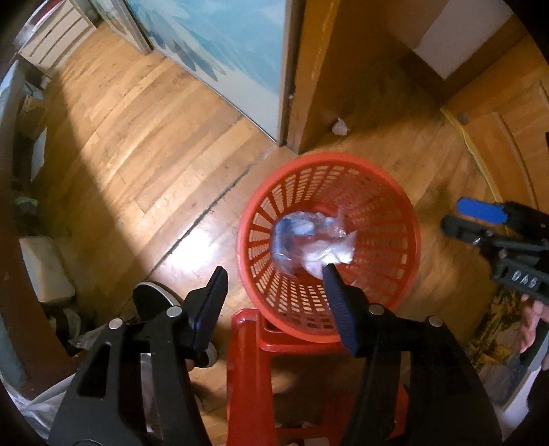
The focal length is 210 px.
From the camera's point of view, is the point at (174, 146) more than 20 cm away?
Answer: yes
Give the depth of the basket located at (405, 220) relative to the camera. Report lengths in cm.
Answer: 27.2
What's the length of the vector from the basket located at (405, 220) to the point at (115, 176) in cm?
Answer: 72.8
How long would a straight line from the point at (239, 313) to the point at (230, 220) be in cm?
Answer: 22.7
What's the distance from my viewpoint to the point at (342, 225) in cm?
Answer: 43.3
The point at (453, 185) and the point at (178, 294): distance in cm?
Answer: 90.4
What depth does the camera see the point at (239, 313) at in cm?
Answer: 47.4
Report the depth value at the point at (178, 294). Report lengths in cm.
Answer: 48.3
